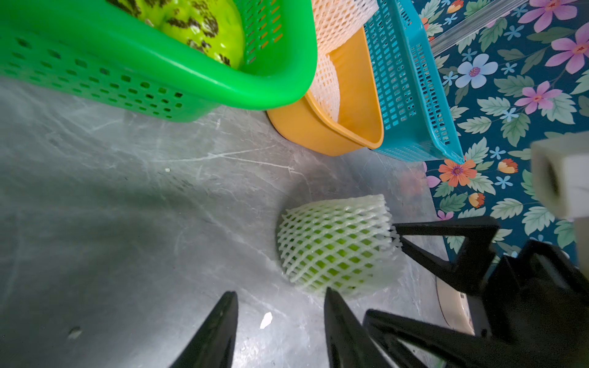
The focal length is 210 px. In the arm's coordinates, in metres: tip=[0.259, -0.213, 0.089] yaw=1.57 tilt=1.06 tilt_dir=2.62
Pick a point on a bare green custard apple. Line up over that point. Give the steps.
Bare green custard apple: pixel (203, 23)
Going straight down, the gripper lands at: (284, 301)
Offset right in the picture ≈ -0.057 m
Offset up in the picture ≈ 0.122 m
Picture right, in the arm's axes = (cos(yaw), sin(yaw)) = (cos(1.57), sin(1.57)) = (0.001, 1.000)
Picture up, in the arm's axes = (-sin(yaw), cos(yaw)) = (-1.000, 0.001)
Move = offset right * picture right + offset up * picture up = -0.057 * (0.001, 1.000) + 0.122 * (-1.000, 0.001) = (-0.122, -0.057) m
Goal = tip + move = (0.259, -0.213) + (-0.122, -0.057) = (0.137, -0.270) m
Distance to move = sqrt((-0.122)^2 + (-0.057)^2) = 0.135 m
Lined up already (within 0.02 m)? 0.135 >= 0.02, so no
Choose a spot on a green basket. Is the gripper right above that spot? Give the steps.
Green basket: pixel (76, 46)
Going straight down, the gripper lands at: (284, 301)
Offset right in the picture ≈ -0.089 m
Offset up in the picture ≈ 0.068 m
Picture right, in the arm's axes = (cos(yaw), sin(yaw)) = (cos(1.57), sin(1.57)) = (0.001, 1.000)
Picture up, in the arm's axes = (-sin(yaw), cos(yaw)) = (-1.000, 0.001)
Move = offset right * picture right + offset up * picture up = -0.089 * (0.001, 1.000) + 0.068 * (-1.000, 0.001) = (-0.068, -0.089) m
Goal = tip + move = (0.259, -0.213) + (-0.068, -0.089) = (0.191, -0.302) m
Distance to move = sqrt((-0.068)^2 + (-0.089)^2) = 0.112 m
Lined up (within 0.02 m)? 0.112 >= 0.02, so no
